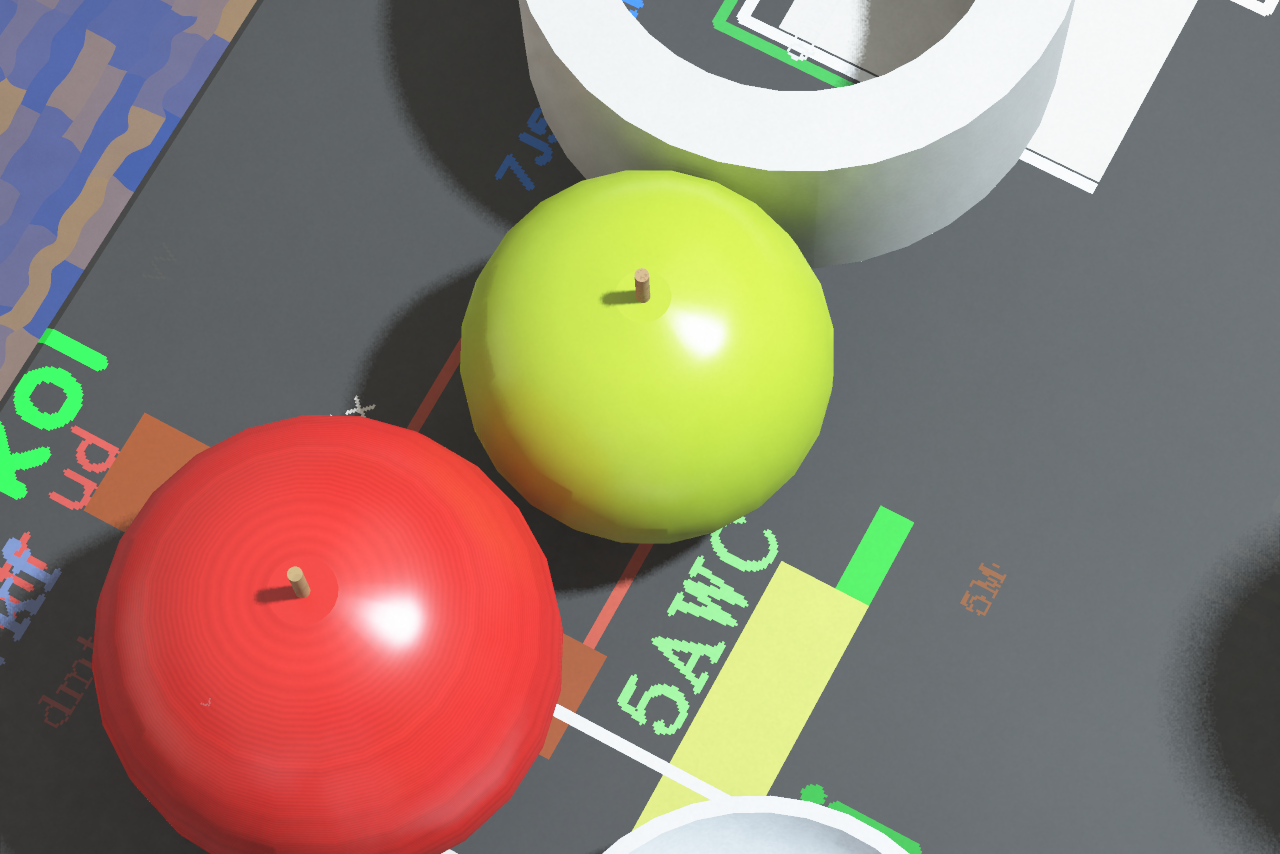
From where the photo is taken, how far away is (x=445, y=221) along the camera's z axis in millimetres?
627

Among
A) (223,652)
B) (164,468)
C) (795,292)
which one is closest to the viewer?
(223,652)

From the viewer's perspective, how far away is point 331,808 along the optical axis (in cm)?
52.8

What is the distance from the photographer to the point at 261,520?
53.1 cm

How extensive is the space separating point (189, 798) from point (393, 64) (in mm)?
171

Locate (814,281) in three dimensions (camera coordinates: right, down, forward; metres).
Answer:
(0.031, -0.026, 0.574)

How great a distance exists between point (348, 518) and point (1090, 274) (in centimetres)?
16.8

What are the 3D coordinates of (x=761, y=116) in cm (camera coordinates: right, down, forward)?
(2.2, -5.6, 58.0)

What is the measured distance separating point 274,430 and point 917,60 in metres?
0.135

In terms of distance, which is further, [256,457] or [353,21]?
[353,21]

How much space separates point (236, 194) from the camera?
630 millimetres

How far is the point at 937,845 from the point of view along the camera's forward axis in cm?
58.5

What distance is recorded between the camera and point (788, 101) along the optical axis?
0.580 m

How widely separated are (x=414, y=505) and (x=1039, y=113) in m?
0.161

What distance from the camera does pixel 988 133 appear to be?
0.592m

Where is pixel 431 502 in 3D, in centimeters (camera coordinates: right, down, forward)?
(-3.5, 1.3, 53.7)

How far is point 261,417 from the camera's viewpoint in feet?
2.017

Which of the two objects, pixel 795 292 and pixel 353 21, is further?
pixel 353 21

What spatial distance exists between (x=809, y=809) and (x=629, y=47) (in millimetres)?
142

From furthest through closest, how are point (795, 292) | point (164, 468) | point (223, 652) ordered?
point (164, 468)
point (795, 292)
point (223, 652)

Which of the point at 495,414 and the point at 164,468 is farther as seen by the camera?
the point at 164,468

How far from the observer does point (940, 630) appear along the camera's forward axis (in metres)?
0.598

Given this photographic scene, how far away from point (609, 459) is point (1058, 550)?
3.84 inches
